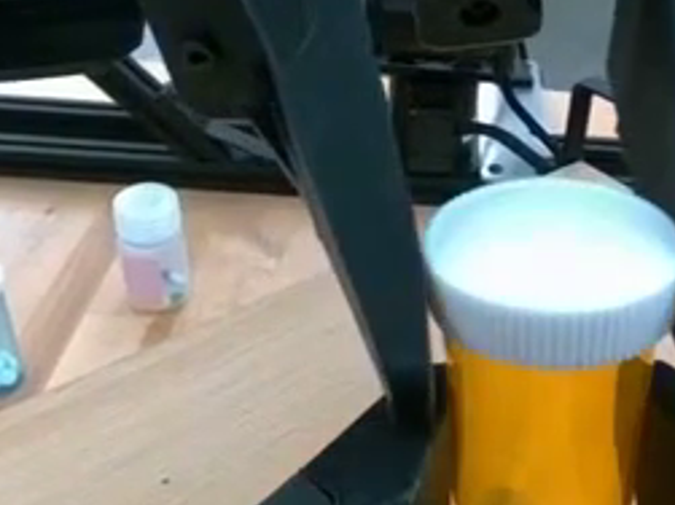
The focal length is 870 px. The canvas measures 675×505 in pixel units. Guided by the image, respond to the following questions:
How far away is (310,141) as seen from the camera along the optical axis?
0.297 feet

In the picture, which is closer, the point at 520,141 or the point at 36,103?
the point at 520,141

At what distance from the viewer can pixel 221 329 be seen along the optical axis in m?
0.238

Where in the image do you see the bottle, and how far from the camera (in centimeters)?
[533, 441], 8.4 centimeters

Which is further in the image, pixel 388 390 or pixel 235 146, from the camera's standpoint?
pixel 235 146

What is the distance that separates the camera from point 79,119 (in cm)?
60.3

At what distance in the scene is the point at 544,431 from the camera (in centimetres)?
8.3

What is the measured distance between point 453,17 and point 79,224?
1.424 ft

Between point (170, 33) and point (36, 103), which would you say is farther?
point (36, 103)

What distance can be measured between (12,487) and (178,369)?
0.154ft

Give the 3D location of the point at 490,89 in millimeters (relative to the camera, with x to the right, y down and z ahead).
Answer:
(105, -110, 580)

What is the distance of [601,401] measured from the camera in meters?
0.082

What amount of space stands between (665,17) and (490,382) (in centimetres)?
4.6

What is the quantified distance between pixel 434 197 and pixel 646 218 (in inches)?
18.29

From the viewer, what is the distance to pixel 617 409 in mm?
83

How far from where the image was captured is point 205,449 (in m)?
0.204

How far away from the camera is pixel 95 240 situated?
525 millimetres

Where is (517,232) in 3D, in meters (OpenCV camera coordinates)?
(0.019, -0.002, 0.087)
